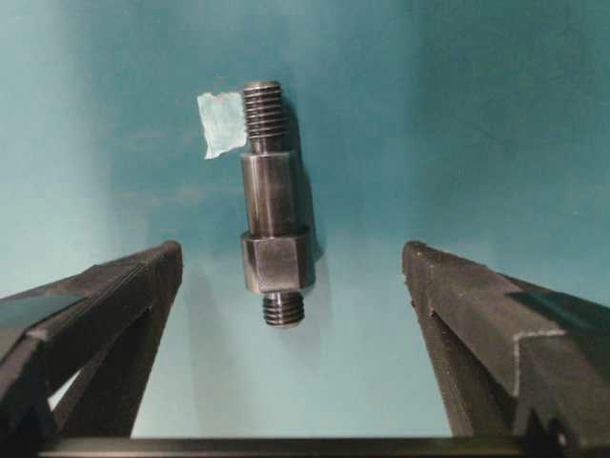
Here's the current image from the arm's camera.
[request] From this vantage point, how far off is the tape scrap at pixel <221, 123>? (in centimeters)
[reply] 17.3 centimeters
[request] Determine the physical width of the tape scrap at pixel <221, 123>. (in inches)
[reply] 0.5 inches
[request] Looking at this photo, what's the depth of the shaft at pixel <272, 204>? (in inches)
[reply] 6.5 inches
